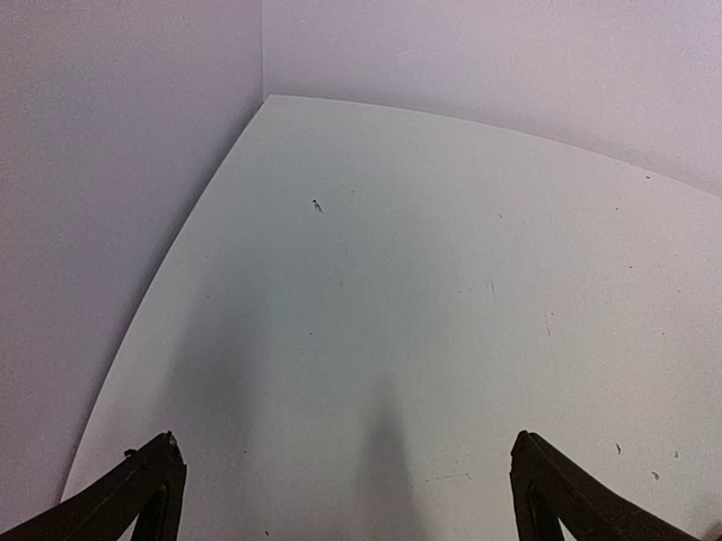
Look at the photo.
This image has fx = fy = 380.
- depth at the surface at <221, 282>: 22.7 cm
- measured distance the surface at <221, 282> to the surface at <370, 358>: 10.2 cm
- the surface at <599, 402> vs the surface at <582, 344> farther: the surface at <582, 344>
- lens-to-surface at <67, 187> distance: 13.5 cm
- proximity winner the surface at <146, 307> vs the surface at <413, 204>: the surface at <146, 307>
- the surface at <370, 358> distance from viewpoint: 20.0 cm
